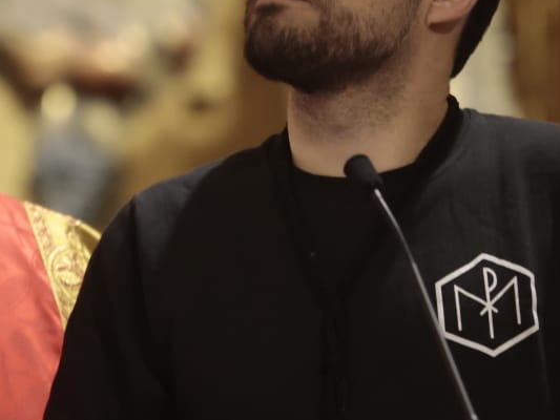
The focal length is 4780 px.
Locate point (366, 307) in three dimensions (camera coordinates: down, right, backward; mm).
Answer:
(111, 99, -5477)

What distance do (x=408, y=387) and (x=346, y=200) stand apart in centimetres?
33

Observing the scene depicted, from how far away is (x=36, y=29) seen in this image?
10660 millimetres

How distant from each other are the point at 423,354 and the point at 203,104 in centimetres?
538

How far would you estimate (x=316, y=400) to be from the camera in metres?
5.41

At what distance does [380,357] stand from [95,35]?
17.5 feet

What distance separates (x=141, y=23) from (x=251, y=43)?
5.20m

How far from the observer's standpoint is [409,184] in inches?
220

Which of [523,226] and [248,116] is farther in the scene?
[248,116]

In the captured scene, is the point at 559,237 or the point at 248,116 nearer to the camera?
the point at 559,237

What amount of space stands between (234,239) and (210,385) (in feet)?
0.84

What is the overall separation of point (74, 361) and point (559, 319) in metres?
0.65

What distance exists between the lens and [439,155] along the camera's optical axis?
18.5 feet

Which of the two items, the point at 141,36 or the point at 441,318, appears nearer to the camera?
the point at 441,318

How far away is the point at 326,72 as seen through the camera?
553 centimetres

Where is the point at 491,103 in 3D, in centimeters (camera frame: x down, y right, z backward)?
(-21, 43, -965)

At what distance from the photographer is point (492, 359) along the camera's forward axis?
534 cm

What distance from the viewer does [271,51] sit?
5.51 m

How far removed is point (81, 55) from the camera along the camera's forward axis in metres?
10.7

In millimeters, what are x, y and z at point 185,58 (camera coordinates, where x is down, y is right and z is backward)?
(-341, -212, -10744)

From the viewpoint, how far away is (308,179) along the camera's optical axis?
5697 millimetres
